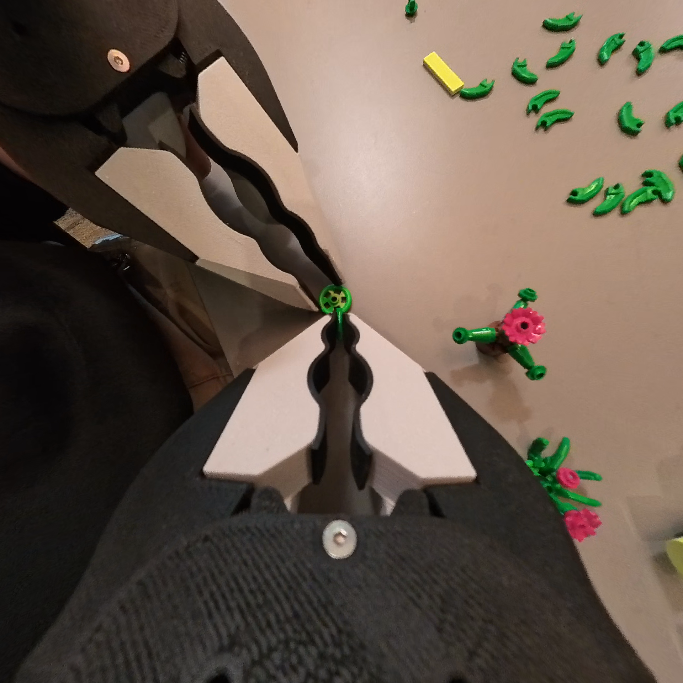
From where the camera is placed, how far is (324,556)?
4.8 centimetres

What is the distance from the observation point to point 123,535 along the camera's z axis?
0.054 meters

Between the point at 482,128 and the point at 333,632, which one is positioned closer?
the point at 333,632

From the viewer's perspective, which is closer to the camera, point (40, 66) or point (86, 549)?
point (40, 66)

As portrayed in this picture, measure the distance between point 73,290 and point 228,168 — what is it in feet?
0.434

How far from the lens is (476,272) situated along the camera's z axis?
0.508 feet

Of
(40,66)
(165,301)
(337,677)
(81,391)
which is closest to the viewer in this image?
(337,677)

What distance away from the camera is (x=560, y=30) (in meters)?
0.169

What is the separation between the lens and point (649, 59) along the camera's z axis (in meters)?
0.155

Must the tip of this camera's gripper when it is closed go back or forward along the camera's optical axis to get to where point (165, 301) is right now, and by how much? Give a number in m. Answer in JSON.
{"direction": "forward", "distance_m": 0.076}

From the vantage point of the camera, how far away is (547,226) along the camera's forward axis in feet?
0.500

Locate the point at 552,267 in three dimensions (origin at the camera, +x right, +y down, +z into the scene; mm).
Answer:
(110, -38, 148)

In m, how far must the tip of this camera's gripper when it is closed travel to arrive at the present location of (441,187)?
0.096

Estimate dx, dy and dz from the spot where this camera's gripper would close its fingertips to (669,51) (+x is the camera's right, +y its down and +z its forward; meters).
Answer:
(0.179, -0.144, 0.004)

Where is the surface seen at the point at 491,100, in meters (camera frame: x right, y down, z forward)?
(0.089, -0.143, 0.170)

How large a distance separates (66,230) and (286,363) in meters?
0.260

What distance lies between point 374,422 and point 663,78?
24.5 centimetres

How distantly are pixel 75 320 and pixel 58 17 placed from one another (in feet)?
0.446

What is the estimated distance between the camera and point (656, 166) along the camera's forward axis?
0.485ft

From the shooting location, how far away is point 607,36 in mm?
164

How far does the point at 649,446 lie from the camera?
12.8 centimetres

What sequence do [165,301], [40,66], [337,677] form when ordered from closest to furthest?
[337,677]
[40,66]
[165,301]

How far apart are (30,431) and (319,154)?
0.212 m

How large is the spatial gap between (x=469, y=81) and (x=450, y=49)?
27mm

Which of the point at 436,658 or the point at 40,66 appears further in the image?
the point at 40,66

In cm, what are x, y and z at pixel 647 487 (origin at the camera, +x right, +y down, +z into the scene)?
(13.4, 6.4, 12.6)

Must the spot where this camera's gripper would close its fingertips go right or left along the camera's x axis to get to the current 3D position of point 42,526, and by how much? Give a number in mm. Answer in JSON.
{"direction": "left", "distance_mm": 125}
